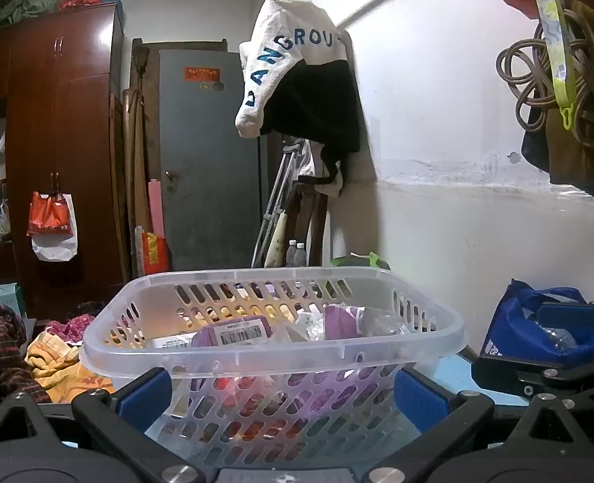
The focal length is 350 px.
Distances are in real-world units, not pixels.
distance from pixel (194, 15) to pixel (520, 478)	3.24 metres
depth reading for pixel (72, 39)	1.70 metres
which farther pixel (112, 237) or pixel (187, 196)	pixel (187, 196)
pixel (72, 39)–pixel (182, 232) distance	1.70 metres
